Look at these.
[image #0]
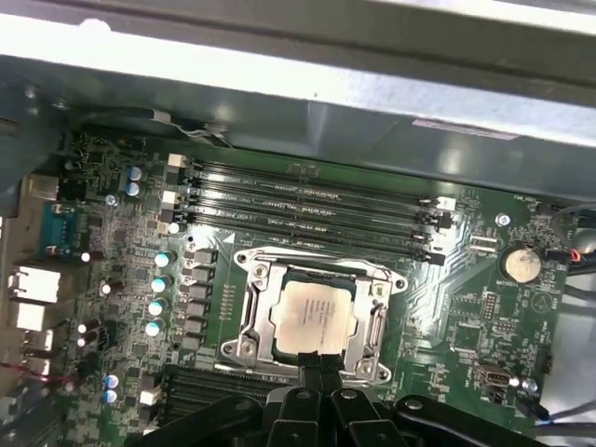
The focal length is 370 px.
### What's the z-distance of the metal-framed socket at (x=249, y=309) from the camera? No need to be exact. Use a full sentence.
The metal-framed socket at (x=249, y=309) is at a depth of 22cm.

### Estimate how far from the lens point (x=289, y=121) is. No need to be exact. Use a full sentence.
In this image, the depth of point (x=289, y=121) is roughly 15cm.

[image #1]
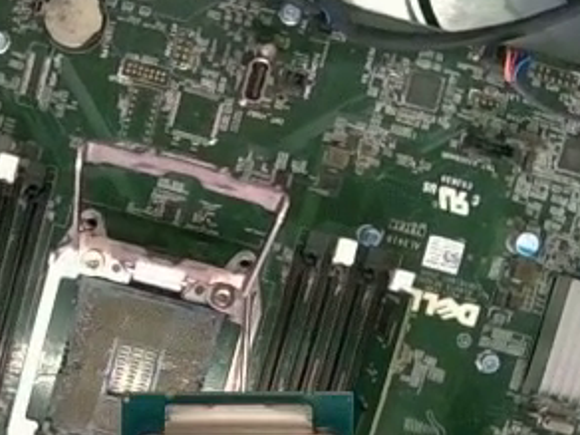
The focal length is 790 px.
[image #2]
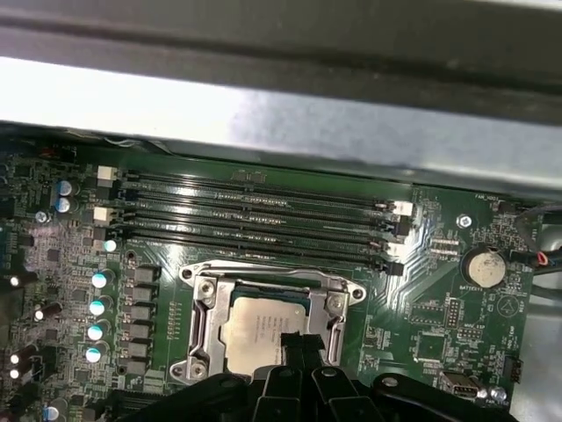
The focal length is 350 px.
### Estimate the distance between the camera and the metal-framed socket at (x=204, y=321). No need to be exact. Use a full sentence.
Measured from the camera, the metal-framed socket at (x=204, y=321) is 19cm away.

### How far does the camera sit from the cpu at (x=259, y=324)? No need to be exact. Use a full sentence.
The range from the camera to the cpu at (x=259, y=324) is 19cm.

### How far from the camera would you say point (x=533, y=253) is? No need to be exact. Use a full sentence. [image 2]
The estimated depth of point (x=533, y=253) from the camera is 18cm.

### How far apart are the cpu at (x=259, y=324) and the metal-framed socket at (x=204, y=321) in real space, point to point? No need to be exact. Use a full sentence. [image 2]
A straight line from the cpu at (x=259, y=324) to the metal-framed socket at (x=204, y=321) would be 3cm long.

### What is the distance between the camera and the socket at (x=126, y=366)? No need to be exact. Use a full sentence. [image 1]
The depth of the socket at (x=126, y=366) is 27cm.

